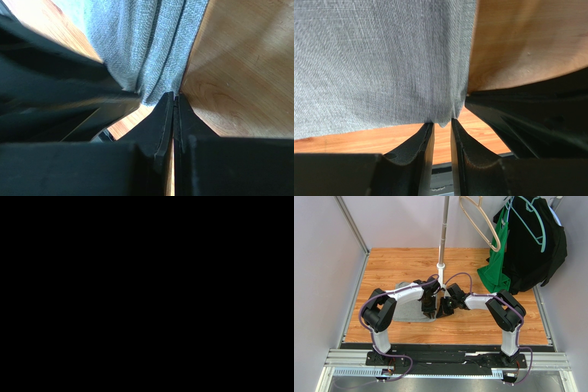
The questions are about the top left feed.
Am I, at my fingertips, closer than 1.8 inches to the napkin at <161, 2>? no
